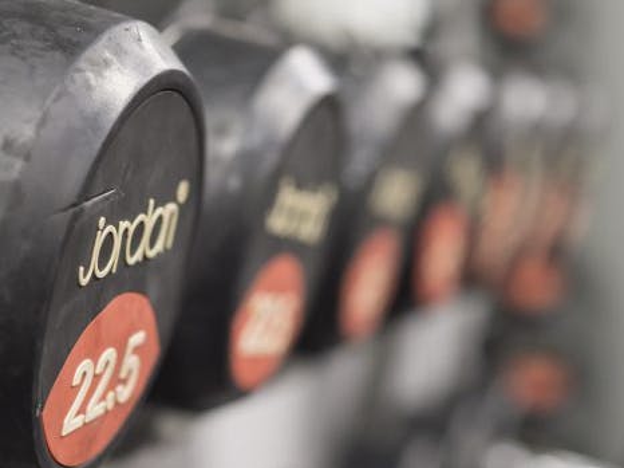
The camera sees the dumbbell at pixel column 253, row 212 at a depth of 0.81 m.
